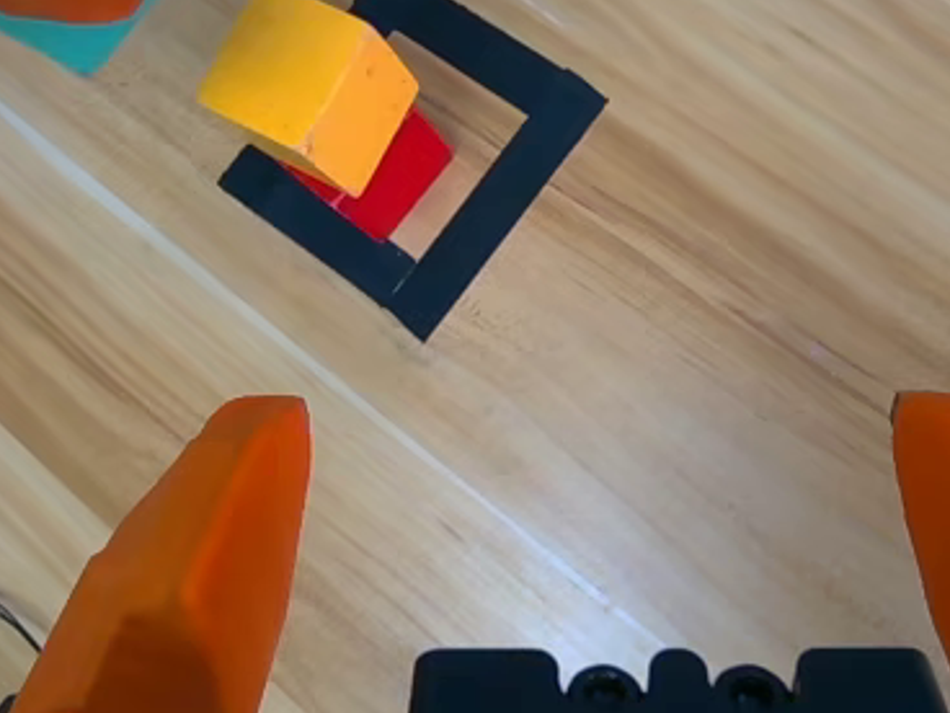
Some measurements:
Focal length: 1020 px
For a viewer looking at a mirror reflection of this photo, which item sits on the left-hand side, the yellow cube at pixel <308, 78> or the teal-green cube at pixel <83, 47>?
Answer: the yellow cube
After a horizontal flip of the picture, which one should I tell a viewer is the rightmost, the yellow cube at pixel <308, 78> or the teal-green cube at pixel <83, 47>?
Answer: the teal-green cube
